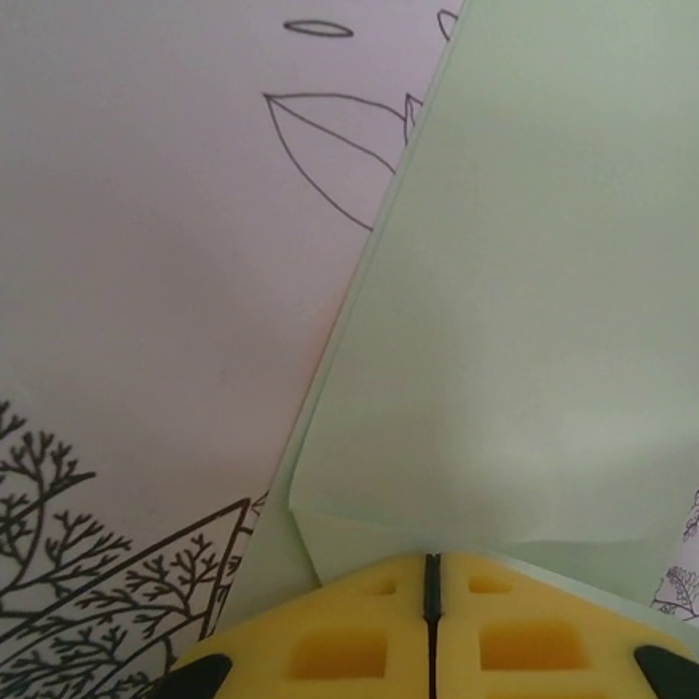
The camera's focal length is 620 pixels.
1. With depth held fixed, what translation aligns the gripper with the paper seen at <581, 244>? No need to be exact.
1 in right and 2 in up, then it's aligned.
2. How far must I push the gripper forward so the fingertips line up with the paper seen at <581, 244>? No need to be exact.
It's 1 in.
